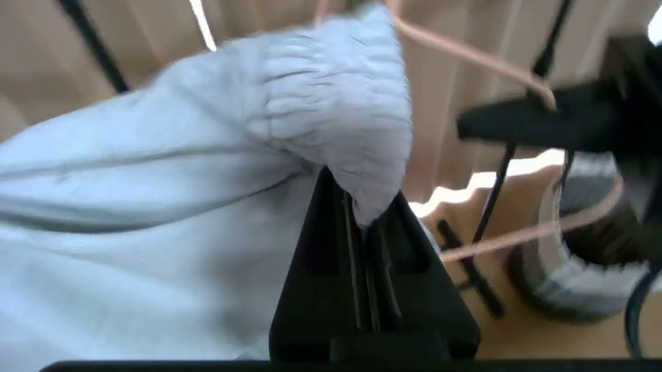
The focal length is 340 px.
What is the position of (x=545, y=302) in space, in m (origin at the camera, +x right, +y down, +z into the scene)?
(0.627, 0.342, 0.962)

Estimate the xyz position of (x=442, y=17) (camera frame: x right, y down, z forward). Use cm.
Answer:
(25.0, -37.2, 74.1)

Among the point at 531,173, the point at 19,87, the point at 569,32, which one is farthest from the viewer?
the point at 531,173

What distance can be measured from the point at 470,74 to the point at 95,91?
33.66 inches

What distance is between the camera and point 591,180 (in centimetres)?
93.3

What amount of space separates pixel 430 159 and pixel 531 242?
0.374 m

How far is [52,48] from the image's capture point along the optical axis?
1.782 ft

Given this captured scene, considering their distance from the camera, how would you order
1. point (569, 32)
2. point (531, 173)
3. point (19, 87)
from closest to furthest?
point (19, 87), point (569, 32), point (531, 173)

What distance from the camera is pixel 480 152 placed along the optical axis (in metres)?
1.133

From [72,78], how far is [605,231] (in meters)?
1.418

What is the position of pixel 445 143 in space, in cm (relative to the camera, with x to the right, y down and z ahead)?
(36.1, -13.0, 104.5)

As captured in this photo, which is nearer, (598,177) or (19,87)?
(19,87)

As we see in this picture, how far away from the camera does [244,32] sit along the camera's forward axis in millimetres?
637

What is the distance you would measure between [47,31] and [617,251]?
1468mm

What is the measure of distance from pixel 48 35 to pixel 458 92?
34.99 inches

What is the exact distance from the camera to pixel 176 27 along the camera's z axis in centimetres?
58.6

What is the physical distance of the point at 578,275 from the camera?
2.582ft

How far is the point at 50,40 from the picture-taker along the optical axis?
21.10 inches

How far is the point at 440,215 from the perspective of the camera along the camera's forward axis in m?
1.303

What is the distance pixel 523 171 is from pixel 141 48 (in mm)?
1370

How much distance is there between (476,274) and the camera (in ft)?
3.568

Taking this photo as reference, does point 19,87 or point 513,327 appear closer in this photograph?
point 19,87

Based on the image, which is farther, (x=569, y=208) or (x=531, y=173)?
(x=531, y=173)
